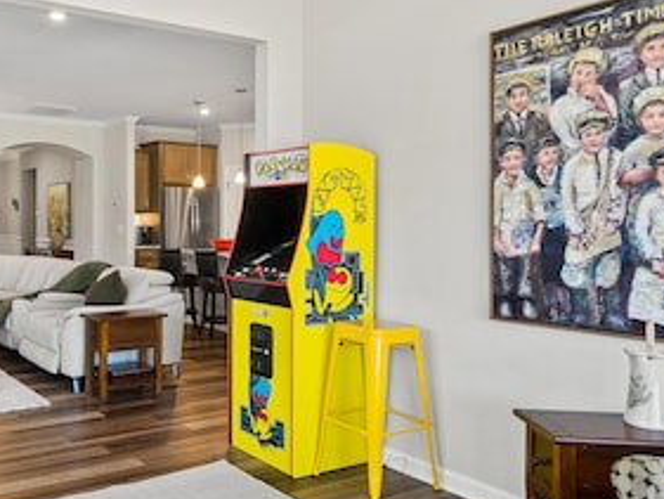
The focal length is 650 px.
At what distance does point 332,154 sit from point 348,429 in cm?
136

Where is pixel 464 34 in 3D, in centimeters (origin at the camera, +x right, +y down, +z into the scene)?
(58, -101, 331)

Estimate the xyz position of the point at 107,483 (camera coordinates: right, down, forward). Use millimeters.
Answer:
(-1115, 1165, 3090)

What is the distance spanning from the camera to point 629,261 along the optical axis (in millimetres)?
2816

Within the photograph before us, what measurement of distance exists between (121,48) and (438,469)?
3858 millimetres

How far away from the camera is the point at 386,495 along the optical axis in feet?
10.8

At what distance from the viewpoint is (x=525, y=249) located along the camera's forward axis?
10.2 feet

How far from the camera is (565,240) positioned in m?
2.98

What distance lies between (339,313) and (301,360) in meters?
0.33

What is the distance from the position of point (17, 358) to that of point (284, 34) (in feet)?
12.4

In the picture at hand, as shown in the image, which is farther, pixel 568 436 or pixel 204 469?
pixel 204 469

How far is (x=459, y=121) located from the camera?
3.35m

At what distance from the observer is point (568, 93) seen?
296 cm

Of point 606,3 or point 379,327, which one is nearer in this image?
point 606,3

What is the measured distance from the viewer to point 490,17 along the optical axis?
10.6ft

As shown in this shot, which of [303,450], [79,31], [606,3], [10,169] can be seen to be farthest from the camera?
[10,169]

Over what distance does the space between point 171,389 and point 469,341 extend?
8.33 ft

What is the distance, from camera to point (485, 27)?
324 centimetres

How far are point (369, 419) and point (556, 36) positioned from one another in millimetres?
1844

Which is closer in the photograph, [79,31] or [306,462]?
[306,462]

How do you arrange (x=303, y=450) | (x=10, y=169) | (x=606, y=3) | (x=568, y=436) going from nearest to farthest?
(x=568, y=436), (x=606, y=3), (x=303, y=450), (x=10, y=169)

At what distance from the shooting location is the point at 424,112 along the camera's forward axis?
3.48m

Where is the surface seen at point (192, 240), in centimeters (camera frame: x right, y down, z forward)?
(-194, -13, 876)
